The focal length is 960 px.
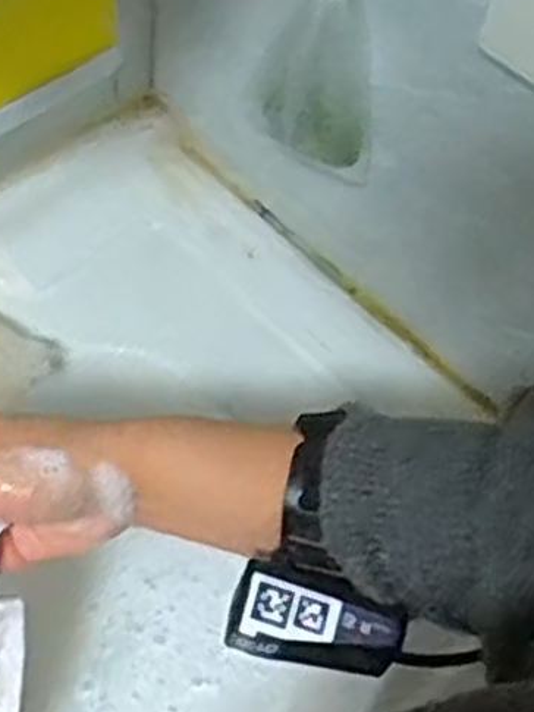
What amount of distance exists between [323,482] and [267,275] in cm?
31.1

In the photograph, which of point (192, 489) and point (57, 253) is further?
point (57, 253)

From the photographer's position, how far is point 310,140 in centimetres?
56.5

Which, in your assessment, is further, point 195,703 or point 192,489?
point 195,703

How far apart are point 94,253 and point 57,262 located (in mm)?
29

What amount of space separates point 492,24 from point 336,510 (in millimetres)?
245

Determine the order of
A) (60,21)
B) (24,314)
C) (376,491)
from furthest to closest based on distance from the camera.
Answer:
1. (24,314)
2. (60,21)
3. (376,491)

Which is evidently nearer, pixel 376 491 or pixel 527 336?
pixel 376 491

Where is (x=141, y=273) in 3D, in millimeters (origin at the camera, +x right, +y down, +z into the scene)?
(-94, -62, 716)

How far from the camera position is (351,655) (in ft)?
1.35

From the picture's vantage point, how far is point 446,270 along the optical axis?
603mm

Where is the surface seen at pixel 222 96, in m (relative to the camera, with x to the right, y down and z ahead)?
(-0.031, -0.182, 0.659)

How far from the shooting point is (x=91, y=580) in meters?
0.65

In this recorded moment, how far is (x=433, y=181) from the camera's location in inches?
22.01

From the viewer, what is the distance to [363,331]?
677mm

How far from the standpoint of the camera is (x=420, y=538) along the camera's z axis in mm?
400

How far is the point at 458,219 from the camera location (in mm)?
566

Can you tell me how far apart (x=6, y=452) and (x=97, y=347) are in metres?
0.27

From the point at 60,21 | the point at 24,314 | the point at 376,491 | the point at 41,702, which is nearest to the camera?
the point at 376,491

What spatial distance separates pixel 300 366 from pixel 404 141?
19.0cm

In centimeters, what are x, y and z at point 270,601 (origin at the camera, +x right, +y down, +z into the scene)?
(0.1, 10.0, 40.7)

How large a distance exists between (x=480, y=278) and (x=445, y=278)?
2.8 cm

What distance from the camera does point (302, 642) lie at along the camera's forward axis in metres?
0.40
